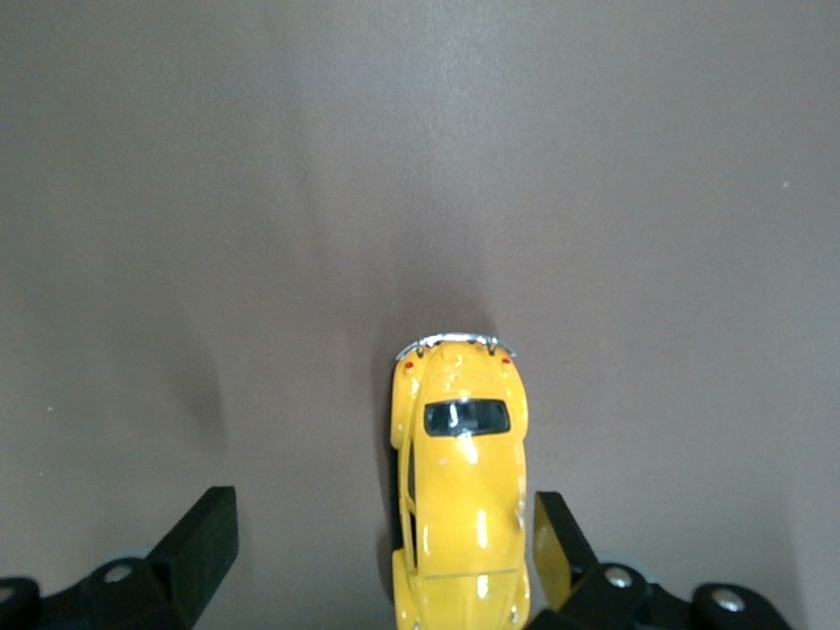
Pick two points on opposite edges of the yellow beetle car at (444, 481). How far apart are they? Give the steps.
Real span ≈ 4.0 cm
Edges: (398, 482), (526, 480)
Apparent span = √((526 - 398)² + (482 - 480)²) = 128 px
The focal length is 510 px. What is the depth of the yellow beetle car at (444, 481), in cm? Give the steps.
Depth = focal length · real span / apparent span = 510 · 4.0 / 128 = 15.9 cm
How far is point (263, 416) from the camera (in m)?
0.18
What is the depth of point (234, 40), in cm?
17.0
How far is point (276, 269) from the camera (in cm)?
17.7
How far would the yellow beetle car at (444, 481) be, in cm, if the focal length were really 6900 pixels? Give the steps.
Depth = focal length · real span / apparent span = 6900 · 4.0 / 128 = 215.6 cm
